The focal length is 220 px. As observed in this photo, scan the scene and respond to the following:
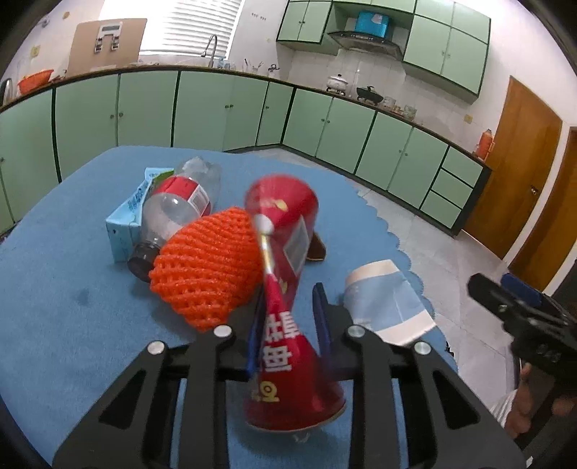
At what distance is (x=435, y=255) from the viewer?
52.75 inches

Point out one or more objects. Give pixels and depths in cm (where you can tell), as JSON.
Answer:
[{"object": "clear plastic bottle", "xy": [173, 205]}, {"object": "orange foam net", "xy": [206, 266]}, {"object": "light blue carton", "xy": [126, 220], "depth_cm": 14.1}, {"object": "crushed red can", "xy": [288, 382], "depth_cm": 7.5}]

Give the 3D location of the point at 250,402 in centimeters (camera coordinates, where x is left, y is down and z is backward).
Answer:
(1.8, 7.5, -7.9)

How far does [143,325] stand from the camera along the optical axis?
12.4 cm

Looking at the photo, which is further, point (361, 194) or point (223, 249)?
point (361, 194)

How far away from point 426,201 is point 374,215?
6.002 feet

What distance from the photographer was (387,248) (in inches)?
10.37

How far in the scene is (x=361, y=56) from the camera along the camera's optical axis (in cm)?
186.7

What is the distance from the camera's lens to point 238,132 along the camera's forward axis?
180.0cm

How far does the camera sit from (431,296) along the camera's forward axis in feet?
3.259

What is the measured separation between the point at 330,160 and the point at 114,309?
7.451 ft

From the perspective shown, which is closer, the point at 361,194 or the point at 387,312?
the point at 387,312

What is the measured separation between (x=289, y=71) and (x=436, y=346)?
10.704 ft

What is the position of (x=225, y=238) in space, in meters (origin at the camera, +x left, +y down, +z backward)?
(0.046, 0.001, -0.154)

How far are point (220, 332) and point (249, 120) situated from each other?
2100 millimetres

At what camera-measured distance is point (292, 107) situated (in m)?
2.137

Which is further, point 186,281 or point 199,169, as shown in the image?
point 199,169

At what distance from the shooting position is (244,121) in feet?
5.824
